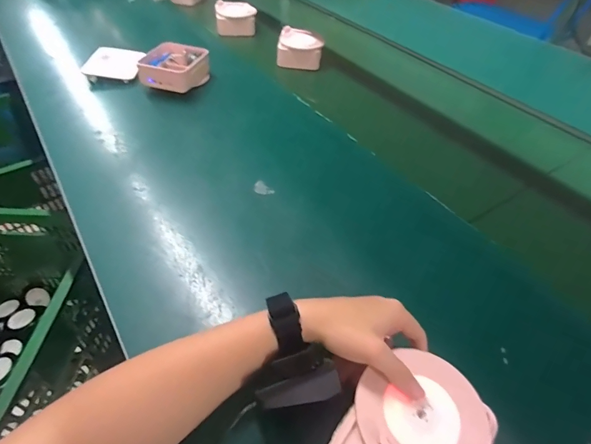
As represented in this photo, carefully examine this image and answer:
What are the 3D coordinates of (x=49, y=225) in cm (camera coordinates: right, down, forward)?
(-67.4, 0.9, 97.9)

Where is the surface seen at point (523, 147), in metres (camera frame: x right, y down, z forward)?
(0.694, -0.227, 1.085)

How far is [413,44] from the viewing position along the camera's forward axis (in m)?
1.37

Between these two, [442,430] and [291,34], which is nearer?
[442,430]

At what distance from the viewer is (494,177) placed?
86.2cm

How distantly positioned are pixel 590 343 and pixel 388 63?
39.03 inches

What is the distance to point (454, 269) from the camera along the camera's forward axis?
0.86 meters

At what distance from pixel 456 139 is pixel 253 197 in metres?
0.53

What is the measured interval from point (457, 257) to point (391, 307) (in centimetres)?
61.5

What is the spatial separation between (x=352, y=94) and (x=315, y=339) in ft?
2.46

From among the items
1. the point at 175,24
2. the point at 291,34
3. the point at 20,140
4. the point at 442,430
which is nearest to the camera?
the point at 442,430

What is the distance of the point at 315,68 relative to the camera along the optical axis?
82.9 centimetres

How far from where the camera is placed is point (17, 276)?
114.1cm

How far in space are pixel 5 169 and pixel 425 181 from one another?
3.857ft

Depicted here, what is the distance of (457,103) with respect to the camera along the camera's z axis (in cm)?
118.2

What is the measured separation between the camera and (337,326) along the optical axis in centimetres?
29.9

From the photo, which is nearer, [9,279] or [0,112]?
[9,279]

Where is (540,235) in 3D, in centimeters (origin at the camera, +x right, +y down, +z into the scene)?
(55.0, 3.0, 80.1)

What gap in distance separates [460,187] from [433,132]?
6.19 inches

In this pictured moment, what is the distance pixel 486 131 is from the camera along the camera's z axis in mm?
1146

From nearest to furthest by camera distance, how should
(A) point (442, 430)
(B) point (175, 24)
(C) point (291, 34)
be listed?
(A) point (442, 430), (C) point (291, 34), (B) point (175, 24)

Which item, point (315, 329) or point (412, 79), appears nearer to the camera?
point (315, 329)

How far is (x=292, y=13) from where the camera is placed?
128.4cm
